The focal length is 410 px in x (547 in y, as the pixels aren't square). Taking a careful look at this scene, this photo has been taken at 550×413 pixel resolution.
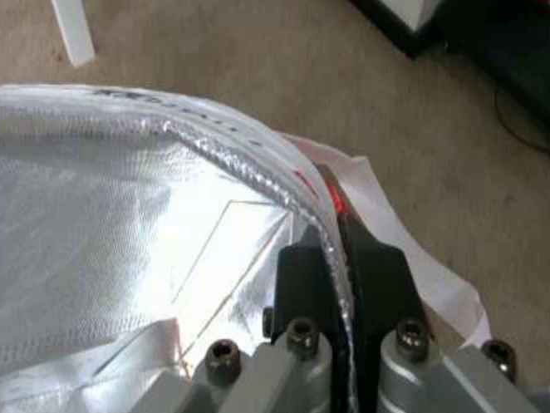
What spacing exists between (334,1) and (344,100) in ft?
0.857

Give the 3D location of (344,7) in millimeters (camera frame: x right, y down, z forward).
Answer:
(175, -375, 1018)

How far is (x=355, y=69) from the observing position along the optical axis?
3.040ft

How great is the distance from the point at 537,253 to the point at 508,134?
0.741 feet

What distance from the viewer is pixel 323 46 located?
0.957 meters

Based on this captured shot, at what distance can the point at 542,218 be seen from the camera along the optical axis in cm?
76.8

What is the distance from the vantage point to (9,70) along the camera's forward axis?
0.880 m

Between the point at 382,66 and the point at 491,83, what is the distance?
0.850ft

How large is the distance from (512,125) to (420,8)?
282mm

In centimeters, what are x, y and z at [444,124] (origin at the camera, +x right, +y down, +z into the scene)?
(37.2, -13.5, 86.5)

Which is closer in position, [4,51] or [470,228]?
[470,228]

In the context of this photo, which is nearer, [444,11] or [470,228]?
[470,228]

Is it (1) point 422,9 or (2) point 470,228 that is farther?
(1) point 422,9

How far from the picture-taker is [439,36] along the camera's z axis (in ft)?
3.168

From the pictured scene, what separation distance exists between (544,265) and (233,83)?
68.3cm

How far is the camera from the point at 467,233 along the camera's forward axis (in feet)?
2.447

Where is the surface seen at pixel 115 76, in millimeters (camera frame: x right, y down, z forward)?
(-344, -209, 893)

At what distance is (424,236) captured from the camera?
0.736m

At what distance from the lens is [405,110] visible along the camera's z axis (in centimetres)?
87.5

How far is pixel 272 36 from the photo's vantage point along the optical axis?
96.9 cm

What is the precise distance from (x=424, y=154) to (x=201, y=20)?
0.572m
